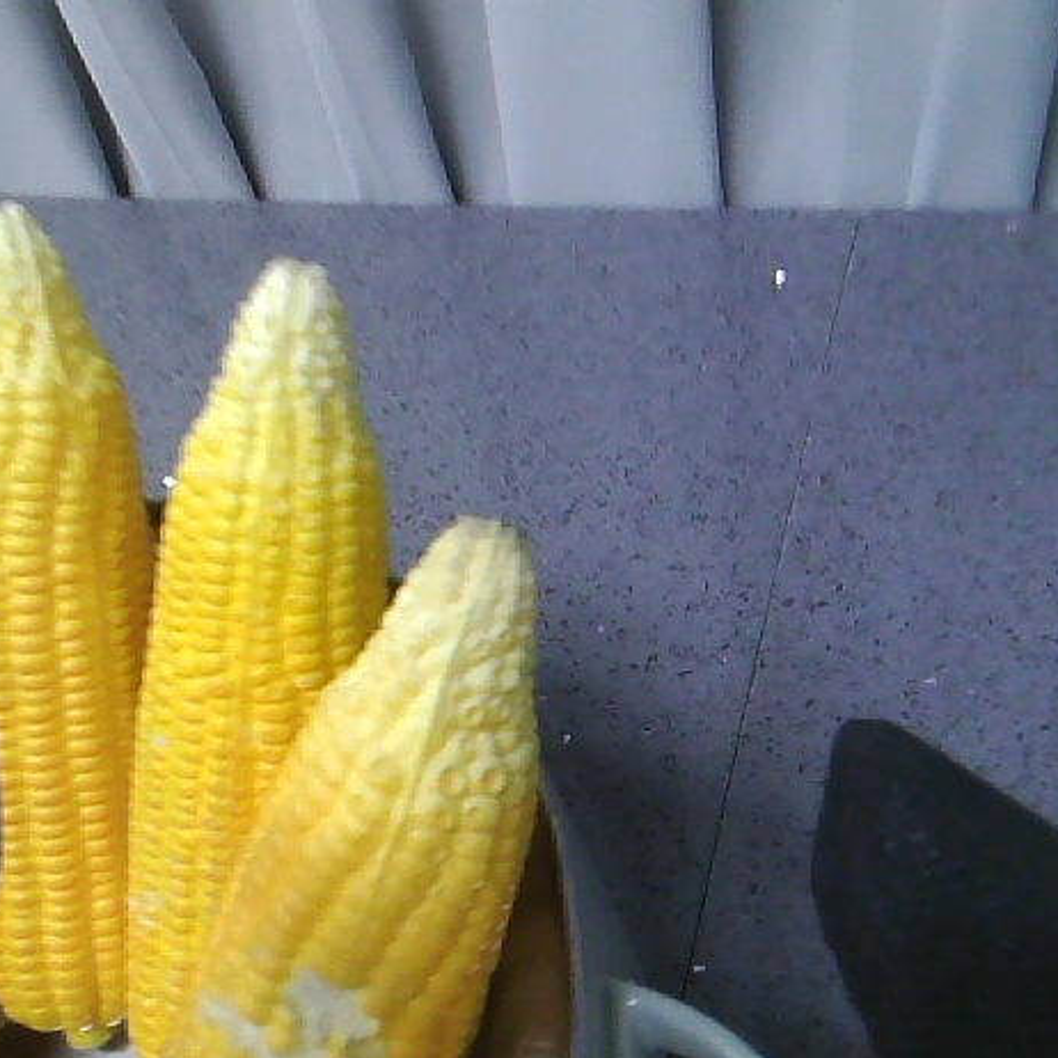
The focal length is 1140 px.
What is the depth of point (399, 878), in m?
0.172
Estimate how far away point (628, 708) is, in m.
0.367
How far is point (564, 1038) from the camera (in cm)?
17.8
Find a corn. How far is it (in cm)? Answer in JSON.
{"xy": [358, 933], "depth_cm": 17.3}
